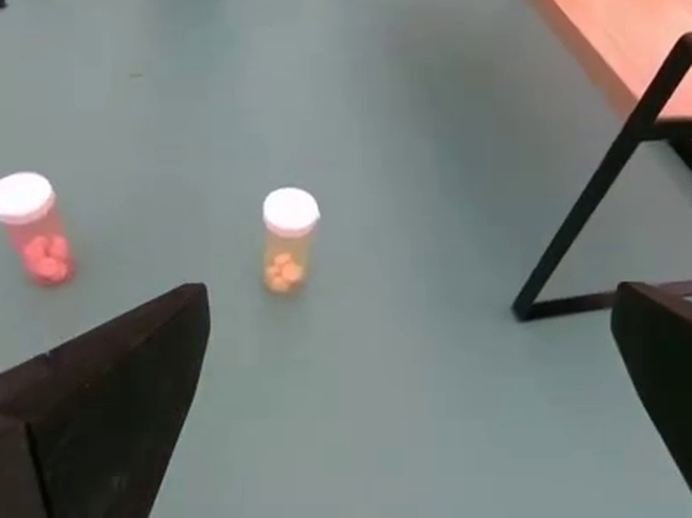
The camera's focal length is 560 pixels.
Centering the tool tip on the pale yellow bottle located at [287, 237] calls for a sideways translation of 44 millimeters to the left.
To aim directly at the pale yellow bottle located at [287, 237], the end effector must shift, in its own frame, down.
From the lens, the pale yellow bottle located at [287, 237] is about 273 millimeters away.
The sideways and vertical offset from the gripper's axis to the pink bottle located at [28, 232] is 160 millimeters to the left and 44 millimeters down.
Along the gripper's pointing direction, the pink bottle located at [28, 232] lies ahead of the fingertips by 138 millimeters.
